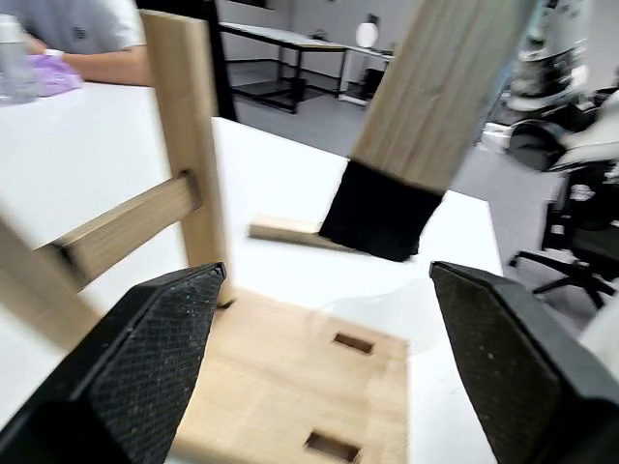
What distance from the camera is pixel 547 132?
1.005ft

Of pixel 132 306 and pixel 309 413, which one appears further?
pixel 309 413

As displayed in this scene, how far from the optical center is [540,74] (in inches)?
11.15

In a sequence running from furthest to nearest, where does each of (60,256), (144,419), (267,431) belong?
(267,431), (60,256), (144,419)

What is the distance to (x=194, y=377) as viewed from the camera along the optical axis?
0.081m

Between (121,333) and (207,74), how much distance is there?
0.561ft

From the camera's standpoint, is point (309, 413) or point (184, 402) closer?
point (184, 402)

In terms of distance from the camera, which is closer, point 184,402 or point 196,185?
point 184,402

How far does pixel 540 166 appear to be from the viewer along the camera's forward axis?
32.3 cm

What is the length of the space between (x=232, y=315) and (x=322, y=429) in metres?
0.121

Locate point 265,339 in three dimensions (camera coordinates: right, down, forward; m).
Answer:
(-0.045, 0.078, 0.254)

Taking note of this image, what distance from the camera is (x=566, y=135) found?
0.305 meters

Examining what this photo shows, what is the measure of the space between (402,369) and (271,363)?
4.45 inches

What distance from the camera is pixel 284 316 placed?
277 millimetres

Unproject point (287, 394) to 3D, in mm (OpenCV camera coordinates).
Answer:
(-23, 108, 219)

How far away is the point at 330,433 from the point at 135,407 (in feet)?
0.591

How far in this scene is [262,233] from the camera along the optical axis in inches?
14.61

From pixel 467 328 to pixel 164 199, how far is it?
0.565 ft

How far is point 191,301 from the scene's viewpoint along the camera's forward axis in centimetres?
7.7

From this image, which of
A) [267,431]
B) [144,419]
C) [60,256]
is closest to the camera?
[144,419]

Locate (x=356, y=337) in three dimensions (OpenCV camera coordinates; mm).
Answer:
(36, 81, 272)

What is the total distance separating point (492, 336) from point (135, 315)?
0.075 m

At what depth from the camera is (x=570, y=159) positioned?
1.009 ft
